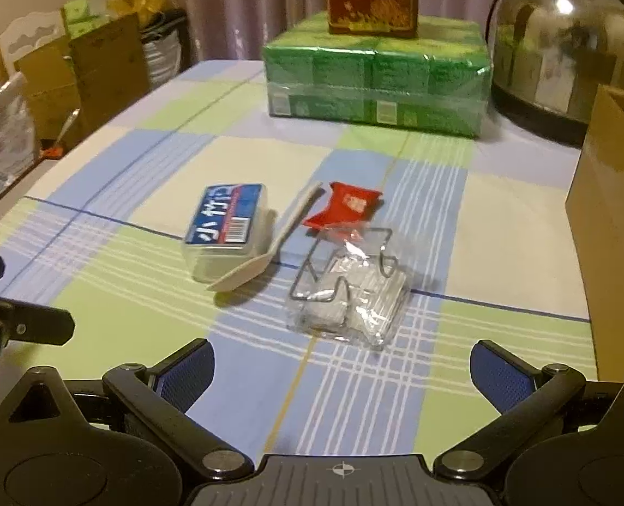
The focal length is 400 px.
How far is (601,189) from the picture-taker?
0.249m

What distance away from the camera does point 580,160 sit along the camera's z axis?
0.992ft

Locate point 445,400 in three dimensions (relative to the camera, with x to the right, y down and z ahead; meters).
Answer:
(0.078, 0.087, 0.221)

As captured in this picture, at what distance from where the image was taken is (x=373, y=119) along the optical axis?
1.525 feet

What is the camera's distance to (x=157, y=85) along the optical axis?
1395 mm

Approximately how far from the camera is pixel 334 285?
0.289 m

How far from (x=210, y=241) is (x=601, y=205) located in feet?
0.954

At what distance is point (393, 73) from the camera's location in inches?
16.28

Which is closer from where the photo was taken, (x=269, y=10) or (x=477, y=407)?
(x=477, y=407)

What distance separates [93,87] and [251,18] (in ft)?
2.207

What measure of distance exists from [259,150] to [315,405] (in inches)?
11.88

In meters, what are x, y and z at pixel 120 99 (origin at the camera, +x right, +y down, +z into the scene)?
(-0.641, -0.502, 1.183)

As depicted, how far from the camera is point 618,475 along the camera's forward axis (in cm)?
4.3

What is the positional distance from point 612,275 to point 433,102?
0.922ft

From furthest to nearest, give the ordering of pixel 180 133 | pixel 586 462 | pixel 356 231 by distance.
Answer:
pixel 180 133
pixel 356 231
pixel 586 462

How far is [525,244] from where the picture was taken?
310mm

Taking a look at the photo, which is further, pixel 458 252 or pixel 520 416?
pixel 458 252

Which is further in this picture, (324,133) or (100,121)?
(100,121)

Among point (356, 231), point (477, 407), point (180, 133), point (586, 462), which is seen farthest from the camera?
point (180, 133)

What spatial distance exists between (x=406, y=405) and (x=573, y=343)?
0.129m

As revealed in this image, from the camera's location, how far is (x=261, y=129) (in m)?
0.480

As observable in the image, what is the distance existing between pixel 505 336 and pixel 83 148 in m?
0.550

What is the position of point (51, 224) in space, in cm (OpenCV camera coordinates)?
(-28.2, -2.9, 37.6)
